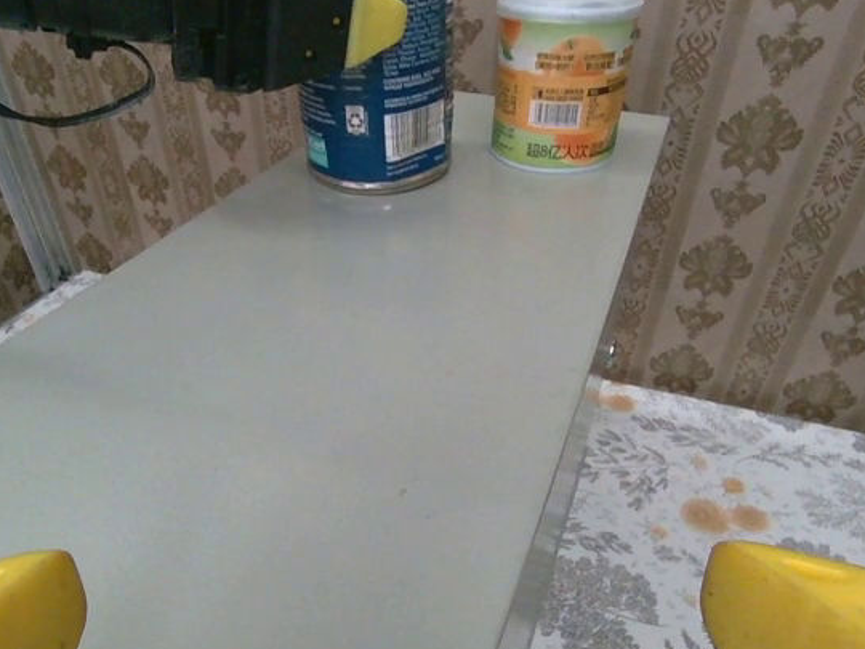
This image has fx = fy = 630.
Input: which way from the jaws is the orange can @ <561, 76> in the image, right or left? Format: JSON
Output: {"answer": "right"}
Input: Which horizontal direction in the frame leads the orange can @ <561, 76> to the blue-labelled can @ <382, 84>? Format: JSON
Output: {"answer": "left"}
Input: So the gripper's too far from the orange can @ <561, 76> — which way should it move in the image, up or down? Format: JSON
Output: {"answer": "up"}
